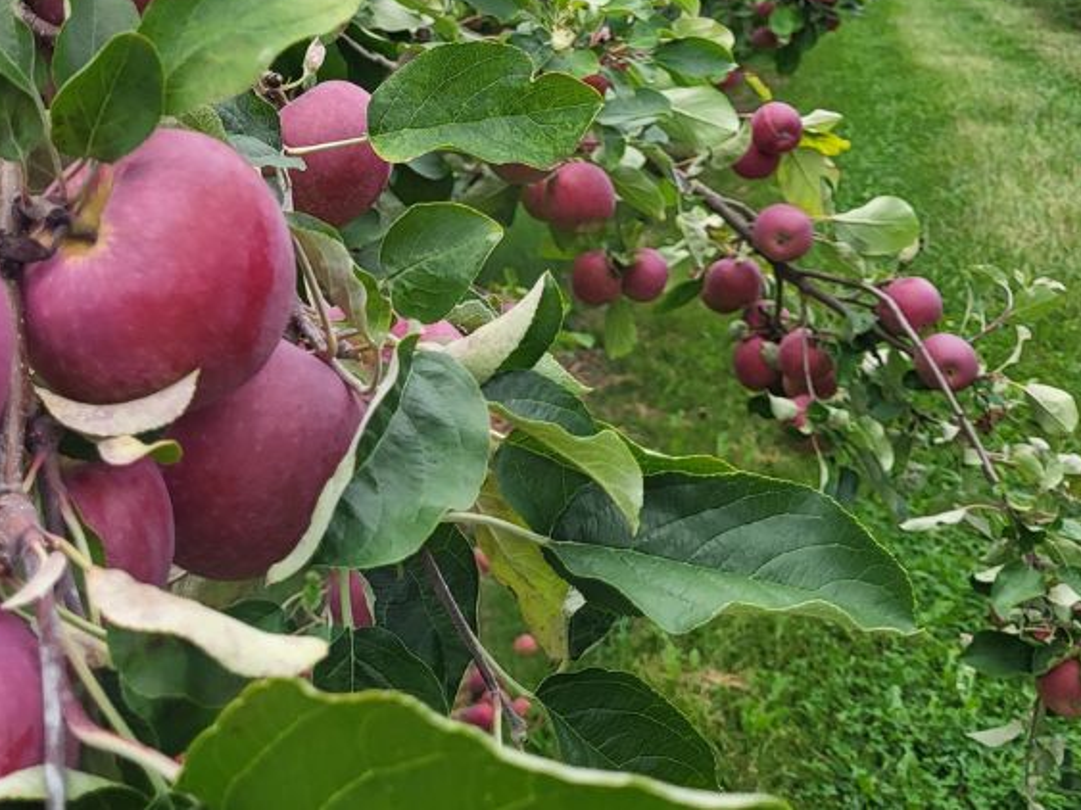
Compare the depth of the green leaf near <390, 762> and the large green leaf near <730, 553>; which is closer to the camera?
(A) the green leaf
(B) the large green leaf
A
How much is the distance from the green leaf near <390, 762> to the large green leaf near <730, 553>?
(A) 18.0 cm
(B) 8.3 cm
A
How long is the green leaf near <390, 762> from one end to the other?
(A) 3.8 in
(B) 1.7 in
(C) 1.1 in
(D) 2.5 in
A
